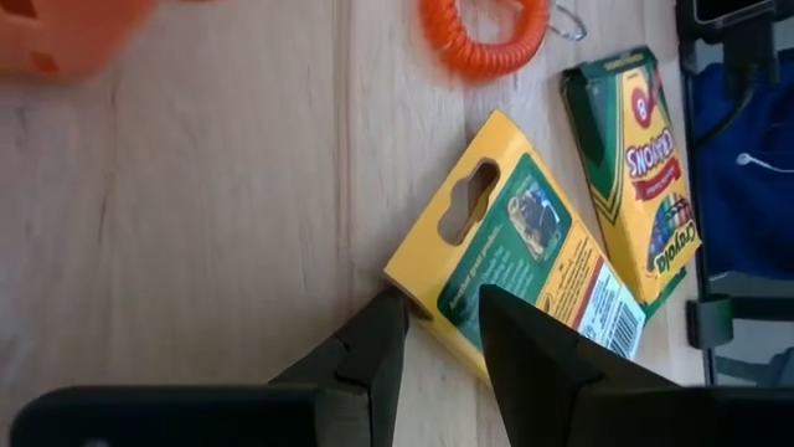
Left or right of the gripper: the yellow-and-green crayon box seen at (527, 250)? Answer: right
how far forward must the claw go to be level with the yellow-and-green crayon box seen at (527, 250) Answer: 15 millimeters
